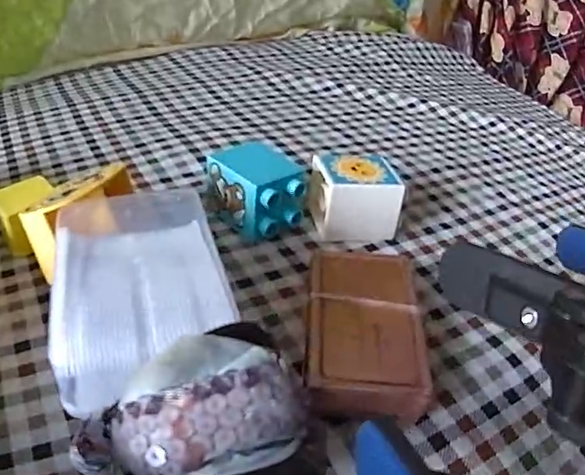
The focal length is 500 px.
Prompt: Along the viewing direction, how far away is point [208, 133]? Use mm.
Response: ~328 mm

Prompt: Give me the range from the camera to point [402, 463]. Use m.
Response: ~0.090 m

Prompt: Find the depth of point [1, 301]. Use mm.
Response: ~184 mm

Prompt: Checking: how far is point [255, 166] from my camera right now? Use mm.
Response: ~234 mm

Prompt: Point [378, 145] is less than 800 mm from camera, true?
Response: Yep

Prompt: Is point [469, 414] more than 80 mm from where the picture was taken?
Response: Yep

